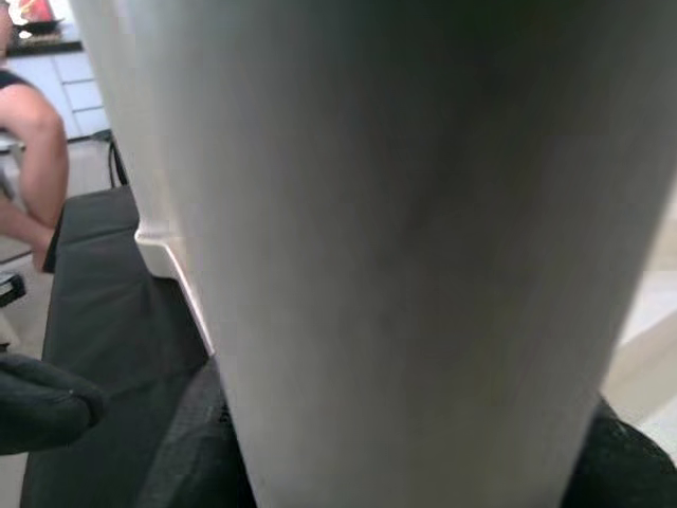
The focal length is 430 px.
Q: How far off is the leg seen at 382,242 from whoever took this picture?
A: Approx. 44mm.
Q: In terms of depth, which comes first from the camera: the spot at pixel 423,357 or the spot at pixel 96,71?
A: The spot at pixel 423,357.
Q: Say the depth of the spot at pixel 198,59.
A: Approx. 40mm.
Q: The spot at pixel 270,72 — depth?
A: Approx. 39mm.
